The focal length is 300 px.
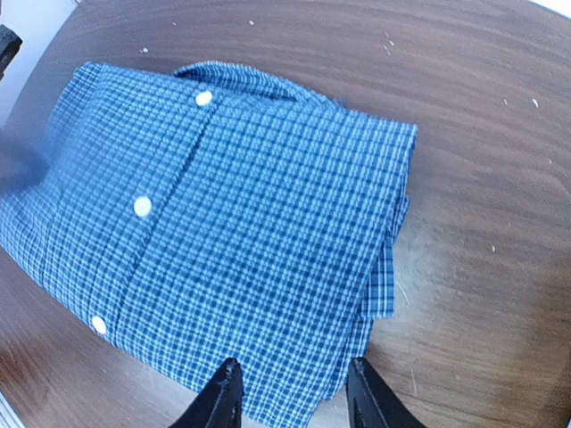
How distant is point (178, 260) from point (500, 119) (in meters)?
0.25

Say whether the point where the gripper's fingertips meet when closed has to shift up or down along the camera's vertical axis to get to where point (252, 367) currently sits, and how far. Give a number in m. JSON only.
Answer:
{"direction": "down", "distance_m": 0.034}

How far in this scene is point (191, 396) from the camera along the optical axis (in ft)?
0.64

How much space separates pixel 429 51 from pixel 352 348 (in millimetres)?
240

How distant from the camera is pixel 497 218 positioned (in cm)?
17.6

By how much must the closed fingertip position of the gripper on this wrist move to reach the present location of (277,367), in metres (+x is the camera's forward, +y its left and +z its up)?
(0.062, 0.009, -0.033)

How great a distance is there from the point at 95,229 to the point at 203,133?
99mm

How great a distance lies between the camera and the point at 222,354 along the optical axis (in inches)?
6.25

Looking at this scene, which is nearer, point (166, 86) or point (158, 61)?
point (166, 86)

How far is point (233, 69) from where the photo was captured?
0.22 metres

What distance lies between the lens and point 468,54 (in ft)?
0.68

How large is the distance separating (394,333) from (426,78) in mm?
194

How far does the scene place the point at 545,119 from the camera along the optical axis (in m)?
0.18

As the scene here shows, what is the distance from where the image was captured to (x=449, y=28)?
0.22m

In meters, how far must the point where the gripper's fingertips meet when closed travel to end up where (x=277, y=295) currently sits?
0.07

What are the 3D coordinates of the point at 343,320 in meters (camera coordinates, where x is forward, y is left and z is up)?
(0.157, -0.029, -0.059)

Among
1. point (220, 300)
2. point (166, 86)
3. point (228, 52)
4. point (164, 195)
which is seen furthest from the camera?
point (228, 52)

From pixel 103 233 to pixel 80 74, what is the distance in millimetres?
152

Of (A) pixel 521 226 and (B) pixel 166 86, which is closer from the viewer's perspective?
(A) pixel 521 226

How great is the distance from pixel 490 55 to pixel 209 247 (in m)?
0.28

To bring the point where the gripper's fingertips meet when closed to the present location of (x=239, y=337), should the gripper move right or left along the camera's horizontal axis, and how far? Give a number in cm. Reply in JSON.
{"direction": "left", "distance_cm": 3.0}

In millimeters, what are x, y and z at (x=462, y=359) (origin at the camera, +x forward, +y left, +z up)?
(160, -113, -97)

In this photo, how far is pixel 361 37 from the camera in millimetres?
234

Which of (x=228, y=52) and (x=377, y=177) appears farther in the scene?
(x=228, y=52)

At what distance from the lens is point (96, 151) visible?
7.54 inches

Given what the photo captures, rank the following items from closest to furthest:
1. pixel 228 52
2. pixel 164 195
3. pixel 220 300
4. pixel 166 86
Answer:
pixel 220 300 < pixel 164 195 < pixel 166 86 < pixel 228 52

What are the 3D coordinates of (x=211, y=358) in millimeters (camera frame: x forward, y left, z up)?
(159, 46, -85)
